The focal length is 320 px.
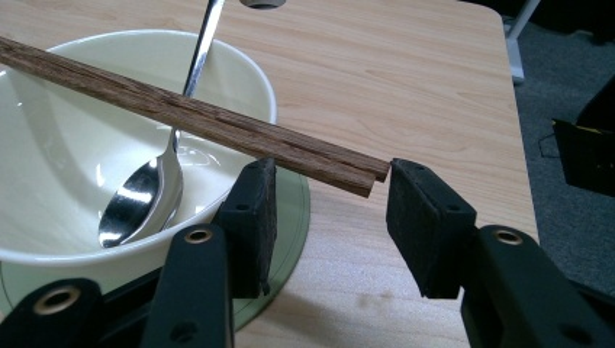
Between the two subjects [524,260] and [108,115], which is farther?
[108,115]

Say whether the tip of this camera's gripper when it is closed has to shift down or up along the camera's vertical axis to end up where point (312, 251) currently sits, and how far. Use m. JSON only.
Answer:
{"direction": "down", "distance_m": 0.034}

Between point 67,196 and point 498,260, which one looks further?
point 67,196

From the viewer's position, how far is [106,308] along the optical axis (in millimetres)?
60

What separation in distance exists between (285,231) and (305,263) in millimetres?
20

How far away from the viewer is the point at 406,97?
0.246 metres

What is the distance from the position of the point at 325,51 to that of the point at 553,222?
100.7cm

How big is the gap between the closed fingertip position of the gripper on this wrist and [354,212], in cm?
7.3

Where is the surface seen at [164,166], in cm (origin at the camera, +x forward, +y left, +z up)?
(15.0, 6.8, 0.4)

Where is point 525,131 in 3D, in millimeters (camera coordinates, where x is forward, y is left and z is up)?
(1166, -816, 159)

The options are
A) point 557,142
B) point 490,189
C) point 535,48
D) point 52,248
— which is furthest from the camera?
point 535,48

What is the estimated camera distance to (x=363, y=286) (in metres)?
0.156

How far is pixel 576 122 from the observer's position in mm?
1173

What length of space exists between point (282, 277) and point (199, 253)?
9.6 centimetres

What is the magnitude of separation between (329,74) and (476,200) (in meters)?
0.146

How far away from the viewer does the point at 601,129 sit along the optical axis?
1.120m

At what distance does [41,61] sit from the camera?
13.6 cm

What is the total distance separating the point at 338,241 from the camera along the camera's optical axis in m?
0.170

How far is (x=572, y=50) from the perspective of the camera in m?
1.542

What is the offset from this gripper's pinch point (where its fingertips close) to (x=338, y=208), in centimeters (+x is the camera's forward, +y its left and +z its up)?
(7.0, -0.9, -1.3)

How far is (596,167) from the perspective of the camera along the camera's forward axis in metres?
1.048

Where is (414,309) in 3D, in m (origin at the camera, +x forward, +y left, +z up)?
(0.150, -0.051, -0.065)

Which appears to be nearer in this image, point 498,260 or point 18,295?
point 498,260

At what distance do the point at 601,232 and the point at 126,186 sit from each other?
1.238 m

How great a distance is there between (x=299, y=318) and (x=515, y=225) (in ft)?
0.443

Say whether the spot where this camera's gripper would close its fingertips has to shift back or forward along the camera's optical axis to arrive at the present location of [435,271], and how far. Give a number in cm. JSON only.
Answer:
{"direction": "back", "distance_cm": 3.6}

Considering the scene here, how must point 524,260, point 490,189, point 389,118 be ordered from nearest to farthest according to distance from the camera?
point 524,260
point 490,189
point 389,118
